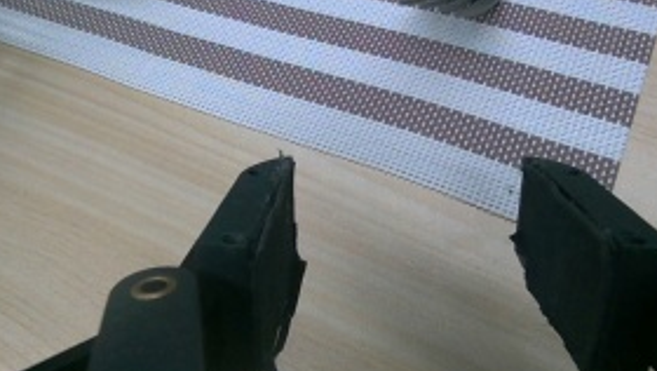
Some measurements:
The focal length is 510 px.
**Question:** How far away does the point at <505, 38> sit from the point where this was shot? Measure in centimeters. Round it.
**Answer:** ~15 cm.

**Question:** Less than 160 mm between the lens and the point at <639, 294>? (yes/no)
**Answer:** Yes.

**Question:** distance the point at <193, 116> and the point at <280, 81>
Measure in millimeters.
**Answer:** ~30 mm.

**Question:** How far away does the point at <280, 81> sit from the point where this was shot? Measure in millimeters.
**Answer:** ~164 mm.

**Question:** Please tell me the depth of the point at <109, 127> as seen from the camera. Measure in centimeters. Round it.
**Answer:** ~17 cm.

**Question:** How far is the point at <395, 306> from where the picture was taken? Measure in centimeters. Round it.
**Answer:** ~13 cm.

